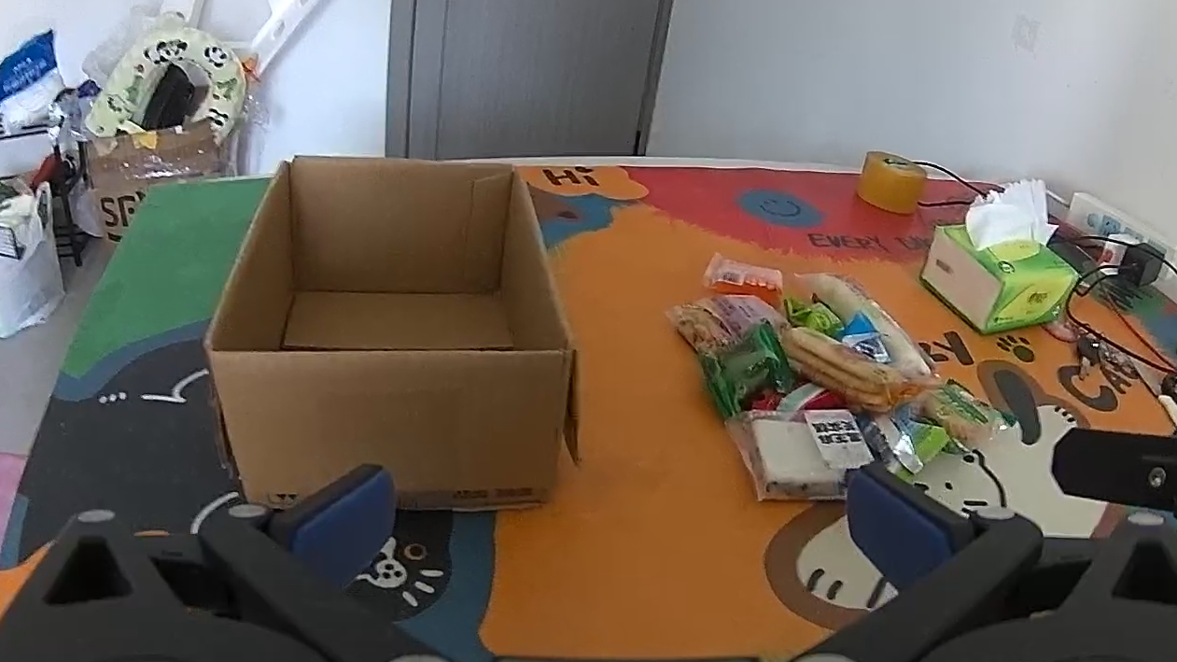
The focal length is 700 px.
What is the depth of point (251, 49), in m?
1.609
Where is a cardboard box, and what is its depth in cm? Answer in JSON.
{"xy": [125, 167], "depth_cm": 141.3}
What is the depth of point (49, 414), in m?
0.306
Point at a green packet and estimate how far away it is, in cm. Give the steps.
Pixel: (752, 365)
Opposite edges: (706, 388), (784, 353)
Size in pixels = √((784 - 706)² + (388 - 353)²) = 85 px
Physical size ≈ 5.4 cm
Distance = focal length · physical size / size in pixels = 700 · 5.4 / 85 = 44.5 cm
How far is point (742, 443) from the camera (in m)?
0.380
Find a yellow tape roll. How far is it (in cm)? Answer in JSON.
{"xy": [892, 184], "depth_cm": 76.8}
